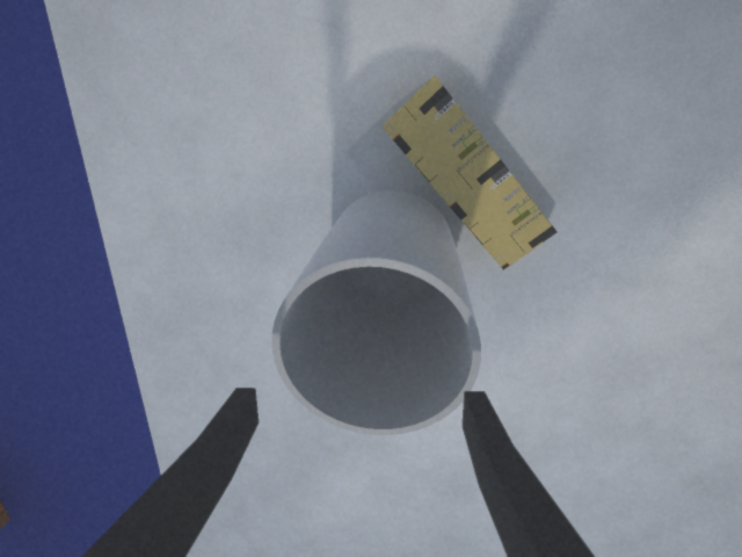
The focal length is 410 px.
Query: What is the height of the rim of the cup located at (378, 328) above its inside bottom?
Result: 13.1 cm.
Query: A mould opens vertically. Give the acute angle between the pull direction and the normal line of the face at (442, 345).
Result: 90 degrees.
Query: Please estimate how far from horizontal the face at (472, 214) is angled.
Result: 0 degrees.
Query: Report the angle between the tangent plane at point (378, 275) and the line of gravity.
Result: 90 degrees.
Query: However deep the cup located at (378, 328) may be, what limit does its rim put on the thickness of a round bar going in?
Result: 8.6 cm.
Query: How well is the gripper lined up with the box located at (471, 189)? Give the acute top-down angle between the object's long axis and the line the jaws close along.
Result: 48 degrees.
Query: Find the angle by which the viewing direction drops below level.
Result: 65 degrees.
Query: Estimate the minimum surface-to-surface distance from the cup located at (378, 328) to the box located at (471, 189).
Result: 0.9 cm.
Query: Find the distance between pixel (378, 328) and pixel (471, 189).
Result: 11.1 cm.
